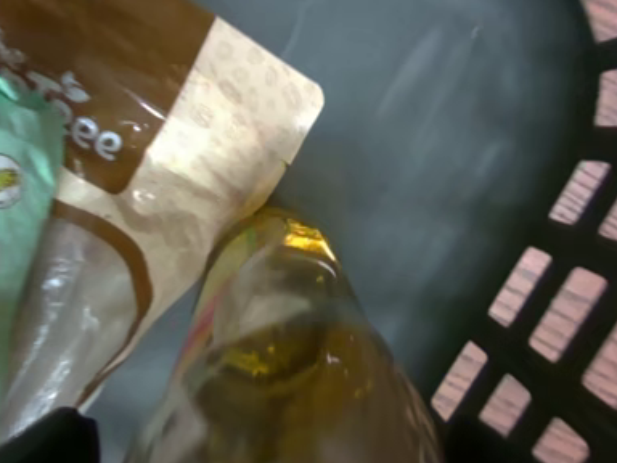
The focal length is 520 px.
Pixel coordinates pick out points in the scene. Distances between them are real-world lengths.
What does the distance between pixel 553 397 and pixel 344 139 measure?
0.333 feet

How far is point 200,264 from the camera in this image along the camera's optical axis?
181 millimetres

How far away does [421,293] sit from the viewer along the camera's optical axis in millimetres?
194

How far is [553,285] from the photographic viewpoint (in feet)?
0.514

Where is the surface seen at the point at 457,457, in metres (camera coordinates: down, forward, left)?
(0.040, 0.092, -0.026)

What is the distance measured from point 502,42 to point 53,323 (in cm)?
16.7

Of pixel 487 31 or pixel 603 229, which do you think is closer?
pixel 603 229

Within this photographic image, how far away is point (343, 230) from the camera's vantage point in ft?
0.621

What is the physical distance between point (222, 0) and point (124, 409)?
0.497 feet

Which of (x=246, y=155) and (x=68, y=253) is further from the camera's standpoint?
(x=246, y=155)

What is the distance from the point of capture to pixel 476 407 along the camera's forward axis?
0.161 meters

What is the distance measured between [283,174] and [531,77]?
8.8 cm

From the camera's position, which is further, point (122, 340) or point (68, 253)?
point (122, 340)

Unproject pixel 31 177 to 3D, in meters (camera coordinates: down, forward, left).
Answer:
(-0.013, 0.124, 0.069)

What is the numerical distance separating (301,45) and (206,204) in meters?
0.062

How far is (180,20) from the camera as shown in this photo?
0.511 feet

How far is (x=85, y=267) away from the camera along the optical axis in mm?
149

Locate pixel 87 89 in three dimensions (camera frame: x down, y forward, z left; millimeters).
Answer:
(-40, 143, 62)

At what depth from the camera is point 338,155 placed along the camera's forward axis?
185 mm

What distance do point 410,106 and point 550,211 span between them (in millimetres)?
56

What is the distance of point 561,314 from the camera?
0.148 meters
